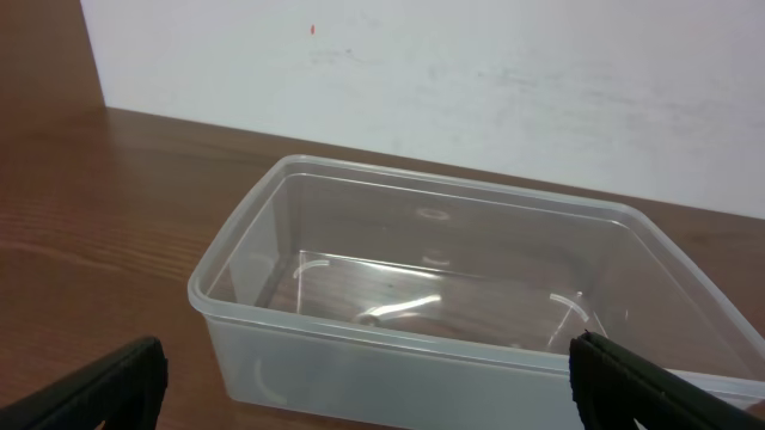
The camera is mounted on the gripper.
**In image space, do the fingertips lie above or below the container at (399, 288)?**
below

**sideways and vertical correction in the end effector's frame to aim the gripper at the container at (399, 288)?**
1.4cm to the right, then 14.9cm down

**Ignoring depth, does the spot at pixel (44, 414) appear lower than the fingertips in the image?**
yes

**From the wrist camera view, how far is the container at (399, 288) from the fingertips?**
approximately 27.2cm

